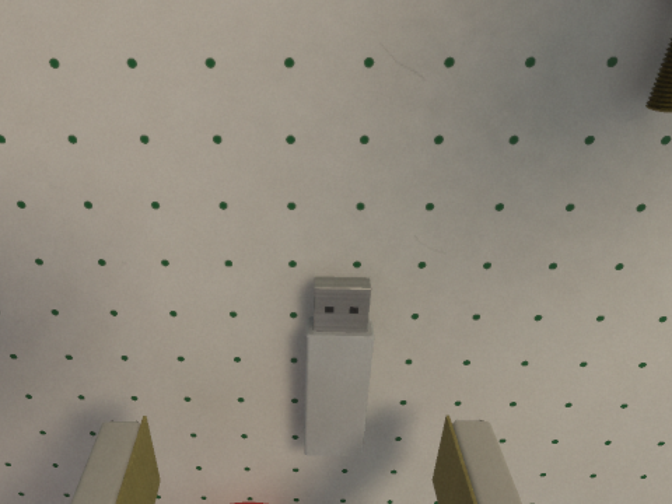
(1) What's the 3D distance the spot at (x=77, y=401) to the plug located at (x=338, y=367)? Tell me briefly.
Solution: Approximately 7.1 cm.
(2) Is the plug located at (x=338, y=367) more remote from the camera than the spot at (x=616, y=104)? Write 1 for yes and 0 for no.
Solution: 1
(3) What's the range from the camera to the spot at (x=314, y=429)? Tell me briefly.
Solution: Around 13.0 cm.
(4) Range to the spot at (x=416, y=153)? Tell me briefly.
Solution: Close to 10.1 cm.
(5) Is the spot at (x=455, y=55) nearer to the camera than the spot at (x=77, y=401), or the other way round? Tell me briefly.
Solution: Should be the spot at (x=455, y=55).
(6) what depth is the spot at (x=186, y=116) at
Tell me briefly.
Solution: Close to 9.6 cm.
